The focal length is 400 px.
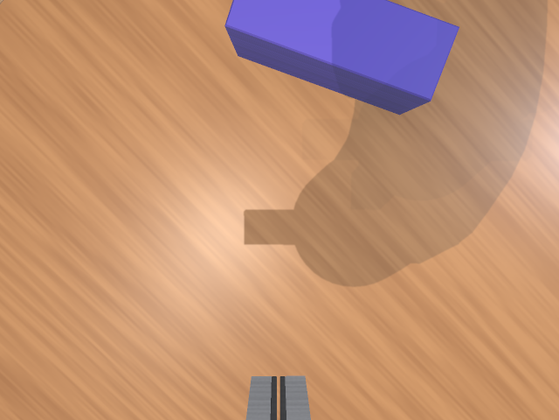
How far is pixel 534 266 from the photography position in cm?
23.9

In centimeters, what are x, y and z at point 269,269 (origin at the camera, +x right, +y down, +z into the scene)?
(-0.6, 3.7, 24.2)

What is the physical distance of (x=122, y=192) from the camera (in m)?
0.24

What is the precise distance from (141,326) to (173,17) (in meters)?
0.19

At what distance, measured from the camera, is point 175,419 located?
0.833 ft

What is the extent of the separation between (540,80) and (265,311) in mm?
209

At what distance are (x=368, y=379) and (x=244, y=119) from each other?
17.7cm

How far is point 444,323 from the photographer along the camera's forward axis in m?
0.24

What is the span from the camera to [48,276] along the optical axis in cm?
24.4

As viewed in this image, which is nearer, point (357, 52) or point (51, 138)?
point (357, 52)

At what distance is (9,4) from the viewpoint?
0.23 m

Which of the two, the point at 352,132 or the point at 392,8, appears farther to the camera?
the point at 352,132

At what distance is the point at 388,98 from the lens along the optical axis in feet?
0.66

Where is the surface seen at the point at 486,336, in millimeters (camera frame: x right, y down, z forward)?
(127, 78, 244)

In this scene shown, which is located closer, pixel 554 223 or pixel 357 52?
pixel 357 52

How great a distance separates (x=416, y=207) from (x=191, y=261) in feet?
0.46

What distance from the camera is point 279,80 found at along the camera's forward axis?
9.01 inches
